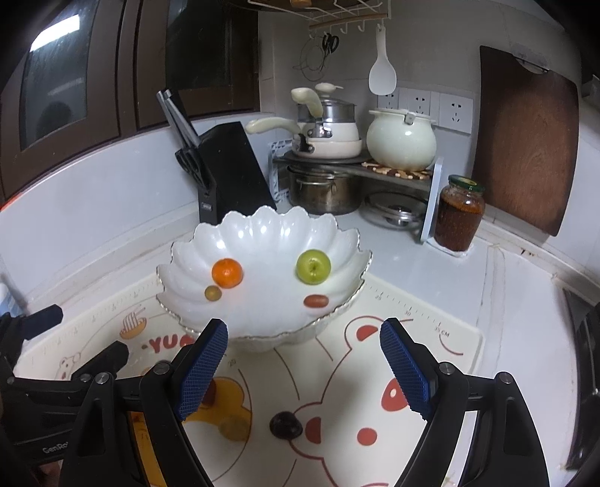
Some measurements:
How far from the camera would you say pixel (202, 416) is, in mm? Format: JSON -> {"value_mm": 178}
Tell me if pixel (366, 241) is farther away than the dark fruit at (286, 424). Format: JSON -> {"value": true}
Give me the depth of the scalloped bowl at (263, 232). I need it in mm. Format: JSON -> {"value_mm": 405}
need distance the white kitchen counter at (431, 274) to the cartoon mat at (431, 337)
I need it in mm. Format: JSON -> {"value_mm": 144}
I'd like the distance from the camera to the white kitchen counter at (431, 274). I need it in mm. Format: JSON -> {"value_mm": 361}
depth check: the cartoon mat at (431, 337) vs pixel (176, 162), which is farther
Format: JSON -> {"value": "pixel (176, 162)"}
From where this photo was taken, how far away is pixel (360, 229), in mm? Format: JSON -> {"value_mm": 495}
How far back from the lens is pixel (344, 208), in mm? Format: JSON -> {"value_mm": 542}
